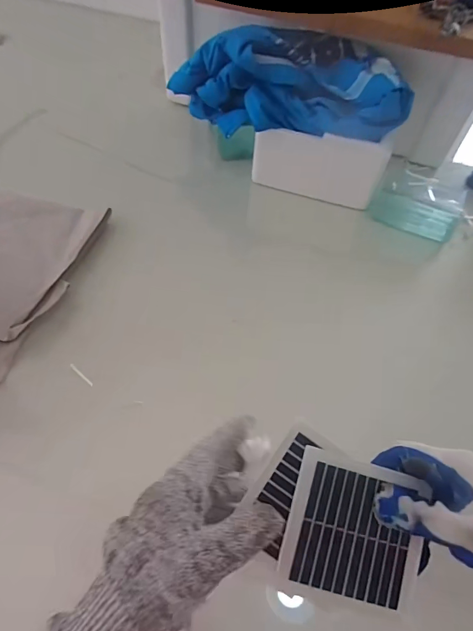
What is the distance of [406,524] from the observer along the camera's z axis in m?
0.24

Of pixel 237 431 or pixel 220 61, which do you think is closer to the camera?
pixel 237 431

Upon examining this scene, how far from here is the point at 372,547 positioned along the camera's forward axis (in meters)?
0.26

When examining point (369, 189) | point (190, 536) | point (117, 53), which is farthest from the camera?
point (117, 53)

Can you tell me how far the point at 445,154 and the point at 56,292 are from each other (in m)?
0.66

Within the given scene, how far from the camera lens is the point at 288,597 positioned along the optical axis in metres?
0.43

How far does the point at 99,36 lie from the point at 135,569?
1665 mm

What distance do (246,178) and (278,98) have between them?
0.481 feet

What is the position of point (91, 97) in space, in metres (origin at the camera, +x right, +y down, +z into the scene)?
(-0.552, -0.830, 1.420)

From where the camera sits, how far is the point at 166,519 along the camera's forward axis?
8.58 inches

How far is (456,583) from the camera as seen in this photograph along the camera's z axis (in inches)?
13.76

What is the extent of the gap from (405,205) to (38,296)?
0.53 meters

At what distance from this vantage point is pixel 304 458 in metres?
0.26

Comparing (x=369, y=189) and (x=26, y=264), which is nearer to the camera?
(x=26, y=264)

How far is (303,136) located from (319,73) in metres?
0.09

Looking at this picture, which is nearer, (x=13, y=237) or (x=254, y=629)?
(x=254, y=629)

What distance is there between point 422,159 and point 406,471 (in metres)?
0.60

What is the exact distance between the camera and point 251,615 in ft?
1.39

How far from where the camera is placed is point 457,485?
0.24m

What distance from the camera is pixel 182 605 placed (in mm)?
194

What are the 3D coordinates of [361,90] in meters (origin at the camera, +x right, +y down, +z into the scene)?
(0.179, -0.323, 0.535)

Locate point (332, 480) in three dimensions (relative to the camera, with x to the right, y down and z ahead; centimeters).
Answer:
(6.7, 11.5, 26.1)

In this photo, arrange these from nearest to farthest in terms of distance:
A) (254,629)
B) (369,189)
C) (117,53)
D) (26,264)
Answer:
(254,629) → (26,264) → (369,189) → (117,53)
